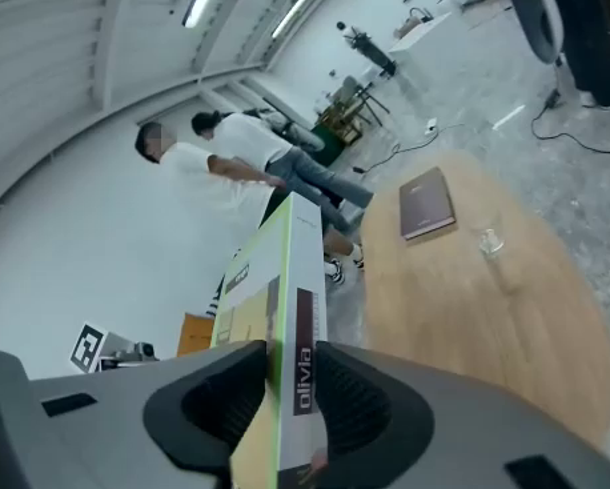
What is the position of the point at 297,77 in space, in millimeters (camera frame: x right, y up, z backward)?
(-127, 4226, -4228)

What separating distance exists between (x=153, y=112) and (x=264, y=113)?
1.647 m

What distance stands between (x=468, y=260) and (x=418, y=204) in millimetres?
249

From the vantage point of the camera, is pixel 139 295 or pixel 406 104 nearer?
pixel 139 295

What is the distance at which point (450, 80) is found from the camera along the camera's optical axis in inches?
64.32

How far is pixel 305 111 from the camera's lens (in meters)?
4.357

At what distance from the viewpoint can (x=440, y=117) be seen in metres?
1.538

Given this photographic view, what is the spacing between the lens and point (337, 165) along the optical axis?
307.7 cm

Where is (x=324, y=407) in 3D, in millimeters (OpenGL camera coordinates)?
(11, -86, -90)

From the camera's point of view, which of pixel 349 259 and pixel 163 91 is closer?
pixel 349 259

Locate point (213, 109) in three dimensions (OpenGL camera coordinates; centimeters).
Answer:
(-158.8, 239.6, -295.1)

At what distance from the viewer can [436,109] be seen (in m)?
1.645

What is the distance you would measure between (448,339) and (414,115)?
2.516 meters

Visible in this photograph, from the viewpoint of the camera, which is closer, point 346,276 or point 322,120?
point 346,276

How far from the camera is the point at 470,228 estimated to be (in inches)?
16.81

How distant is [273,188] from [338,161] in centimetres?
250.1

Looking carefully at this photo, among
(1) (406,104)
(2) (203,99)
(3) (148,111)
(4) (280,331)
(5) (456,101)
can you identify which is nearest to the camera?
(4) (280,331)

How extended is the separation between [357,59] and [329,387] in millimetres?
6193

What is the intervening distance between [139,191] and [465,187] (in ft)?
7.457

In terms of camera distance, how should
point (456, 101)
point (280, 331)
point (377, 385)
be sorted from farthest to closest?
point (456, 101)
point (280, 331)
point (377, 385)

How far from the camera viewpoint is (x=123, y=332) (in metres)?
1.035

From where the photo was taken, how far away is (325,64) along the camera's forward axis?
401.3 centimetres

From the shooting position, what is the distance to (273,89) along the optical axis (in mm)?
4117
